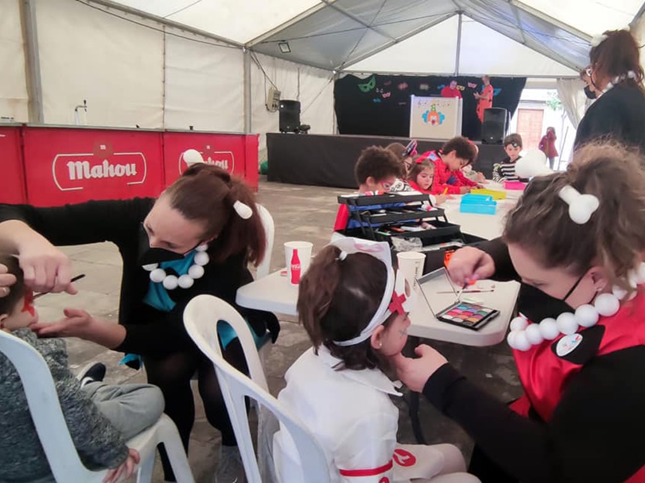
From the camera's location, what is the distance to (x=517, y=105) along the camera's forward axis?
13.2m

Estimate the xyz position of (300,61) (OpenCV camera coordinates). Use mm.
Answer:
(-579, -4689, 12810)

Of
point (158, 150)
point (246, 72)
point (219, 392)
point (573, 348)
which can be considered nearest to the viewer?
point (573, 348)

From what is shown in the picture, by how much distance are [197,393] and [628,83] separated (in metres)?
2.60

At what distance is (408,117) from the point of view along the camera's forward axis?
46.0 feet

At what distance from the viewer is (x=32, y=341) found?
1.01m

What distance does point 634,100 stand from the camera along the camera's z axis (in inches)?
96.6

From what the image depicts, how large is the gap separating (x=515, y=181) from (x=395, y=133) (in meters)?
10.1

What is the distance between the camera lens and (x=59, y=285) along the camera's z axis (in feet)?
3.69

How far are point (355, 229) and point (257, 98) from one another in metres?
10.4

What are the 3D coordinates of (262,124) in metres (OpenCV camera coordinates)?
(-1.46, -2.83, 11.92)

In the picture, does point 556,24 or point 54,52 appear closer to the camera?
point 54,52

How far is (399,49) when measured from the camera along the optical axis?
1333 cm

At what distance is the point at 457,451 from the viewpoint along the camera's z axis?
4.35 feet

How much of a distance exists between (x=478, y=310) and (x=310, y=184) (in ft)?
29.9

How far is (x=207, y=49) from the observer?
983cm

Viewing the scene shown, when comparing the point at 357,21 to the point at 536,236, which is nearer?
the point at 536,236

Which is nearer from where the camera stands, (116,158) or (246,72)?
(116,158)

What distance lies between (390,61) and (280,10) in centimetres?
477

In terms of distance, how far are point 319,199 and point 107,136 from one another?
3518 mm

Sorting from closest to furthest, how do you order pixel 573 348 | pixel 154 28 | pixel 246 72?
pixel 573 348
pixel 154 28
pixel 246 72

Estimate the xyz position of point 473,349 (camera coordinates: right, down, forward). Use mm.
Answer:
(858, 619, 2831)

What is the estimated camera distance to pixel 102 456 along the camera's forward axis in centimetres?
104
